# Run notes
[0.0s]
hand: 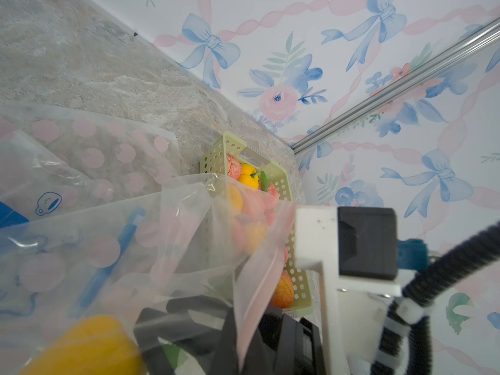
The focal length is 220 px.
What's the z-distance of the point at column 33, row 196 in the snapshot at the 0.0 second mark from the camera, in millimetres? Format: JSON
{"result_mm": 219}
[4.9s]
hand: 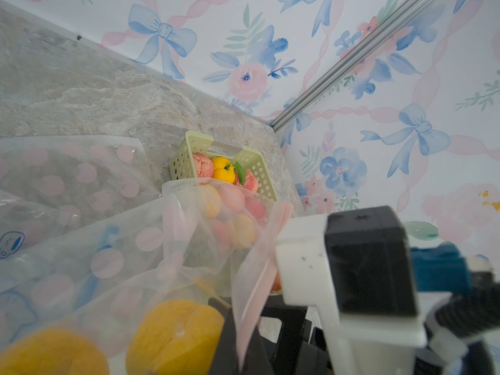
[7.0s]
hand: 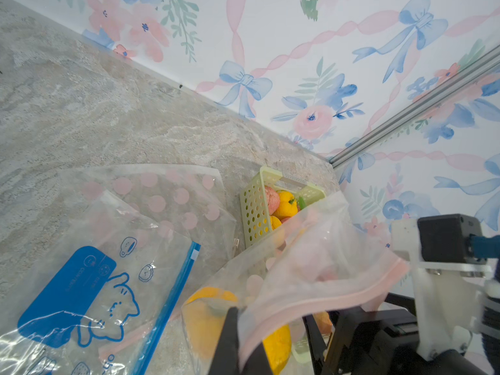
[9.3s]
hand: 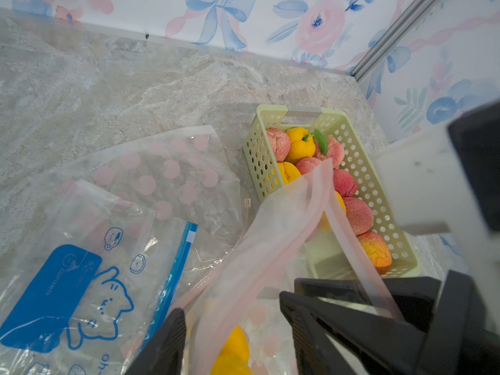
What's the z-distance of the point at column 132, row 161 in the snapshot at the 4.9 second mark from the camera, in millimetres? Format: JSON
{"result_mm": 356}
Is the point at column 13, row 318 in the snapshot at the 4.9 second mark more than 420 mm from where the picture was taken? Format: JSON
{"result": false}
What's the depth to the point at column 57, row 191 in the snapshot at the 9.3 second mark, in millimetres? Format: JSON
{"result_mm": 251}
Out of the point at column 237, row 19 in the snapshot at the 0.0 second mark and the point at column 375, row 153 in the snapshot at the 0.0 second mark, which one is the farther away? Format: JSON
{"result": "point at column 375, row 153 in the snapshot at the 0.0 second mark"}
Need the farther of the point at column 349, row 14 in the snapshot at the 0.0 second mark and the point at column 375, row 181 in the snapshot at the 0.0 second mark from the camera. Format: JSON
{"result": "point at column 375, row 181 in the snapshot at the 0.0 second mark"}
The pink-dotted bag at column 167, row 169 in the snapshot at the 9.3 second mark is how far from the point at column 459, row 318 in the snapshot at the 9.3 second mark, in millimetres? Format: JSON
{"result_mm": 318}
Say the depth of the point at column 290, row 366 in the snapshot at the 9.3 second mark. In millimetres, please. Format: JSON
{"result_mm": 289}
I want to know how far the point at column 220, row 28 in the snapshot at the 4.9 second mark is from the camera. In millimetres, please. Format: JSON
{"result_mm": 505}
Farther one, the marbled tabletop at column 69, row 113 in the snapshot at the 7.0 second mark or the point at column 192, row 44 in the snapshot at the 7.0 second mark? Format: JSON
{"result": "point at column 192, row 44 in the snapshot at the 7.0 second mark"}
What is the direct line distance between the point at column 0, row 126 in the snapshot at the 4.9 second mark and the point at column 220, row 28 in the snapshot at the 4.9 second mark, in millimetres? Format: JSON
{"result_mm": 440}
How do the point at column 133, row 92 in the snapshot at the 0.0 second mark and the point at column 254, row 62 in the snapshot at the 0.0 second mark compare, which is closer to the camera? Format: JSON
{"result": "point at column 133, row 92 in the snapshot at the 0.0 second mark"}
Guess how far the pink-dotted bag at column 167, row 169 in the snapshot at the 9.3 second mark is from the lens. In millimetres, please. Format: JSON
{"result_mm": 319}
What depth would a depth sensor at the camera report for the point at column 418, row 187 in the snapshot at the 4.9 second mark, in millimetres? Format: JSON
{"result_mm": 592}
